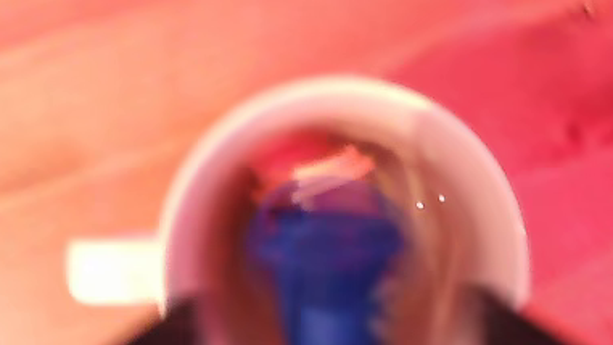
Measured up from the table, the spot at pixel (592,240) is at 0.0 in.
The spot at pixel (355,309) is 2.7 in above the table.
